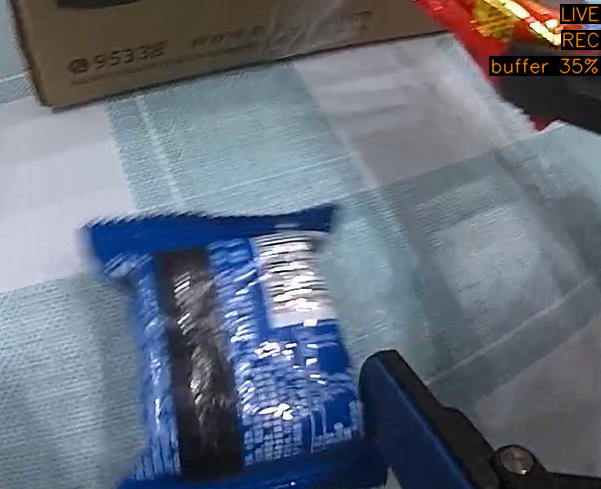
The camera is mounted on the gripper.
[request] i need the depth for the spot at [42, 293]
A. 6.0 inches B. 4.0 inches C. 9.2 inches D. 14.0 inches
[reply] A. 6.0 inches
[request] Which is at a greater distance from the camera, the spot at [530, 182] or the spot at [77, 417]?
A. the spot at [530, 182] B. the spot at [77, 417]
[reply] A. the spot at [530, 182]
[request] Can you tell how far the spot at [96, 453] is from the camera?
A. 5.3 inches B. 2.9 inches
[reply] A. 5.3 inches
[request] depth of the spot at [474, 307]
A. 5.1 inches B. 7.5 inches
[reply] B. 7.5 inches
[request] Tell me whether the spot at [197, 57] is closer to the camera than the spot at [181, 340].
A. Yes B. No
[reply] B. No
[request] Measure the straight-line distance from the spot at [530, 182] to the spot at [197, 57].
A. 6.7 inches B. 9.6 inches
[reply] A. 6.7 inches
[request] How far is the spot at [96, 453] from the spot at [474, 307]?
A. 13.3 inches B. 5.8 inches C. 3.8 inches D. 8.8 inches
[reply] B. 5.8 inches
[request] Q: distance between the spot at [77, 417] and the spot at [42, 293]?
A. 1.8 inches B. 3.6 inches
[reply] A. 1.8 inches
